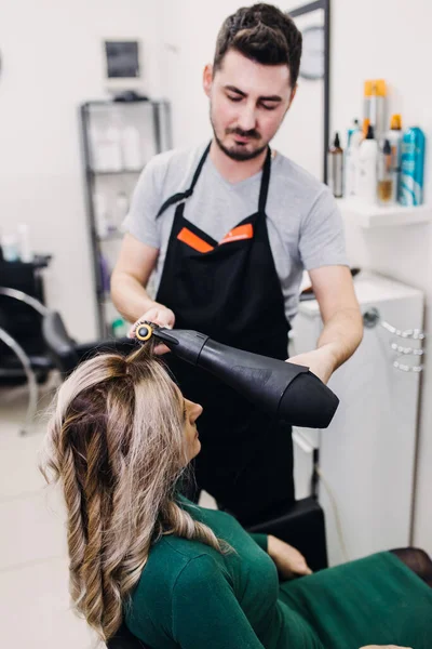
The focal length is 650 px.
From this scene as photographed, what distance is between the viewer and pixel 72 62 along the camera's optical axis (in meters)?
3.78

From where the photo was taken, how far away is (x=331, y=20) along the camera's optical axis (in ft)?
6.88

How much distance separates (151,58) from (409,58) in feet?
8.26

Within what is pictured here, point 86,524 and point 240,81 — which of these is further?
point 240,81

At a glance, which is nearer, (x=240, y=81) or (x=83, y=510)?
(x=83, y=510)

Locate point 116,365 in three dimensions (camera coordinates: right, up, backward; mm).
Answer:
(-165, -67, -1066)

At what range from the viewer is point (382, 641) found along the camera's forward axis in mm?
1267

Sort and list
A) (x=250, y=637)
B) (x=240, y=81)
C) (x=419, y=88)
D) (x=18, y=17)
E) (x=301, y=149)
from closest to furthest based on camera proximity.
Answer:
1. (x=250, y=637)
2. (x=240, y=81)
3. (x=419, y=88)
4. (x=301, y=149)
5. (x=18, y=17)

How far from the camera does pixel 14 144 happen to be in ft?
12.4

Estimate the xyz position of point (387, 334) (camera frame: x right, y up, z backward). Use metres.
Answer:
(0.49, -0.03, -1.86)

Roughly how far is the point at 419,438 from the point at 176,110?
2524mm

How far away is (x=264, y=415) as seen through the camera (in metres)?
1.37

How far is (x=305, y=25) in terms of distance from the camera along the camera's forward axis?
2.21 metres

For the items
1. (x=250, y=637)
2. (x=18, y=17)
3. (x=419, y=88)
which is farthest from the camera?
(x=18, y=17)

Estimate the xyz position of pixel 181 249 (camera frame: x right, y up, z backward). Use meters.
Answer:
(-0.08, 0.17, -1.45)

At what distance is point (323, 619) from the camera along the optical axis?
4.33 ft

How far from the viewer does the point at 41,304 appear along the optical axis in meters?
3.60

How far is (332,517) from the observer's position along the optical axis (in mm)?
2018

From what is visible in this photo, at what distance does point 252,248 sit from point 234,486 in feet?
1.81

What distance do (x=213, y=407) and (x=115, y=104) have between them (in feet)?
9.32

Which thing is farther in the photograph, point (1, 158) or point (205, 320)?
point (1, 158)

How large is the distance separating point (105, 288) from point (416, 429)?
251 centimetres

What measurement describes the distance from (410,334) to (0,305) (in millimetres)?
2381
